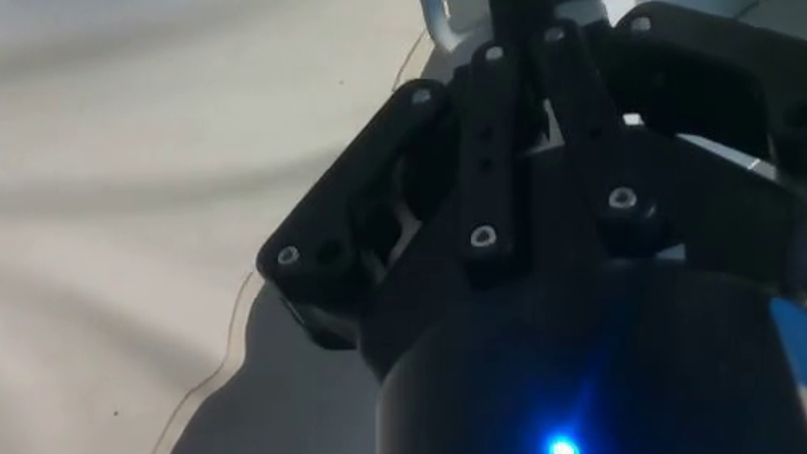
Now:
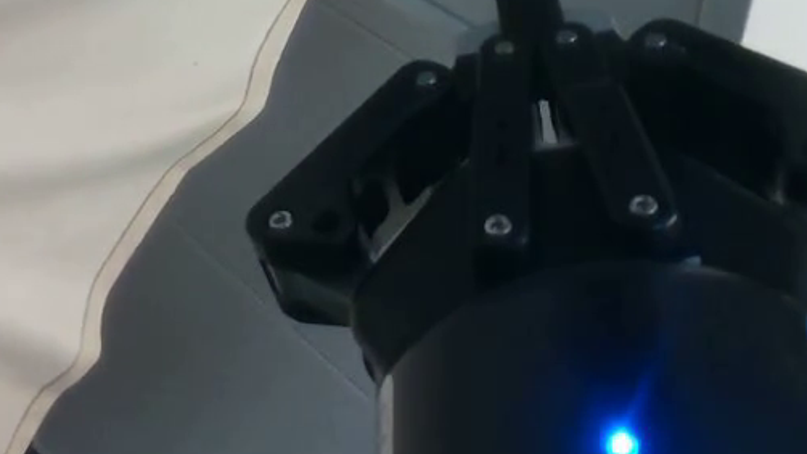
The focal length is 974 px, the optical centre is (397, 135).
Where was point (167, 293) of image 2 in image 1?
[291, 324]
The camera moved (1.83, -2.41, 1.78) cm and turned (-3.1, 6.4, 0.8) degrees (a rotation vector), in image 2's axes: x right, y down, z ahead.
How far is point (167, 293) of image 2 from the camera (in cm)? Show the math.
Match in image 1: (291, 324)
Lens distortion: small
With the camera's turn undone = (291, 324) rotated by (3.1, -6.4, -0.8) degrees = (183, 275)
Disparity in y = 275 − 293 = -18 px
Pixels from centre = 275 − 135 = 140 px
Depth = (focal length × move down − pixels from centre × move ahead) / disparity = (974 × (-2.41) − 140 × 1.78) / (-18) = (-2347.34 − 249.2) / (-18) = -2596.54 / (-18) = 144.3 cm
